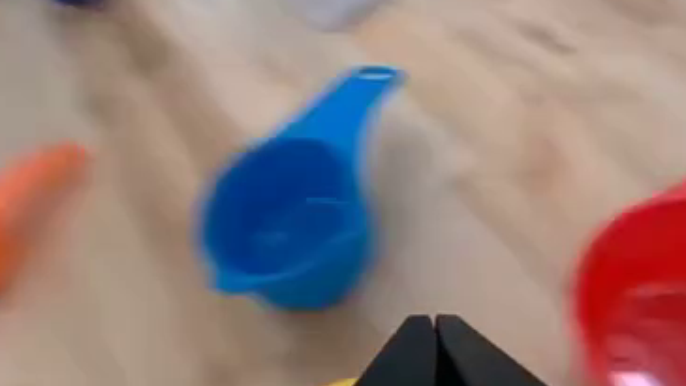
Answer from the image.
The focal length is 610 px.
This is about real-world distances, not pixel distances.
distance between the spot at (260, 334) and the spot at (348, 179):
8.9 cm
the spot at (339, 106) or the spot at (47, 162) in front:
the spot at (339, 106)
estimated depth of the spot at (591, 191):
28.7 cm
depth to the spot at (442, 6):
39.7 cm
depth reading for the spot at (260, 334):
30.2 cm
camera-to-spot at (395, 245) distance:
30.6 cm
